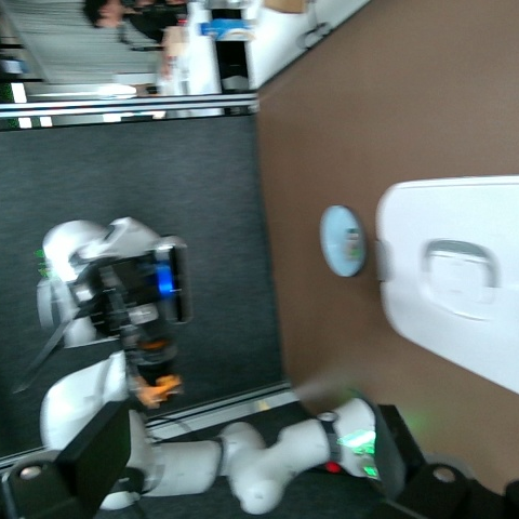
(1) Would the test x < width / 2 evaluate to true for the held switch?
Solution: yes
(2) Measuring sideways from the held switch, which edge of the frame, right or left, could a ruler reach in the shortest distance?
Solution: left
